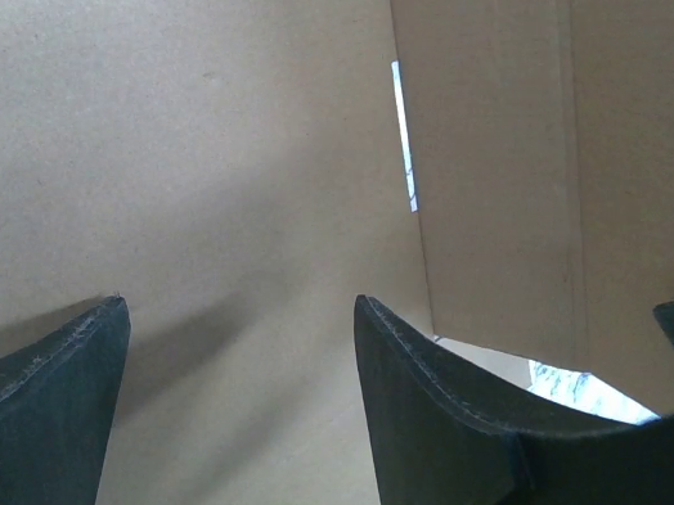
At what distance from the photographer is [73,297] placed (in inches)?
5.44

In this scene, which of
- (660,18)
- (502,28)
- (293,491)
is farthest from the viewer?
(293,491)

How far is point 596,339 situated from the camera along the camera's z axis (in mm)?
196

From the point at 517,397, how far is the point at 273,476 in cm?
13.2

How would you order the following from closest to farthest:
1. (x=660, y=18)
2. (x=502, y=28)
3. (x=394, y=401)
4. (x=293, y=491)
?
(x=394, y=401) → (x=660, y=18) → (x=502, y=28) → (x=293, y=491)

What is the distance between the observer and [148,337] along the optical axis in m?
0.155

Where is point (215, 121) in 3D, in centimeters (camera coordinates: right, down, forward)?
(-3.7, -4.0, 16.4)

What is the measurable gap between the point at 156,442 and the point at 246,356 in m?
0.039

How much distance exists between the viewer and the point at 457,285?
23.4 cm

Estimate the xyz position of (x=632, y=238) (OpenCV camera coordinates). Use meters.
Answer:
(0.085, -0.004, 0.174)

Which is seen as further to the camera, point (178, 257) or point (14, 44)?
point (178, 257)

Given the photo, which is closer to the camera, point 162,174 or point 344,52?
point 162,174

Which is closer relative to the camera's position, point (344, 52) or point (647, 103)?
point (647, 103)

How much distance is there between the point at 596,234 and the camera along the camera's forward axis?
18.3cm

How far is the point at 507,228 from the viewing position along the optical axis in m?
0.209

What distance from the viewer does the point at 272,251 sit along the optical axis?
18.5 centimetres

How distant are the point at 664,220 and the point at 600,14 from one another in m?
0.059

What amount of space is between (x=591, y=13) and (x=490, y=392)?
12.4cm

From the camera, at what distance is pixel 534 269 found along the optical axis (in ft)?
0.679

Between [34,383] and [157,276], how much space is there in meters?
0.073

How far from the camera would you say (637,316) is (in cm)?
18.1

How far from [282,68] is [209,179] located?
4.6 cm

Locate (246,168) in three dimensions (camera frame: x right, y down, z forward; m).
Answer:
(-0.029, -0.026, 0.174)
